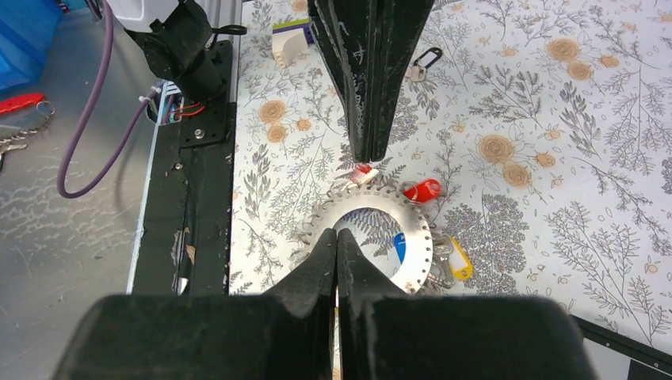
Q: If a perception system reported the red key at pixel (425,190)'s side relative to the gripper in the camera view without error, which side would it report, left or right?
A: Right
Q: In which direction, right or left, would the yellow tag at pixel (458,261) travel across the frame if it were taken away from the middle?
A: Right
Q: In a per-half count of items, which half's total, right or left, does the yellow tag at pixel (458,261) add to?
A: Right
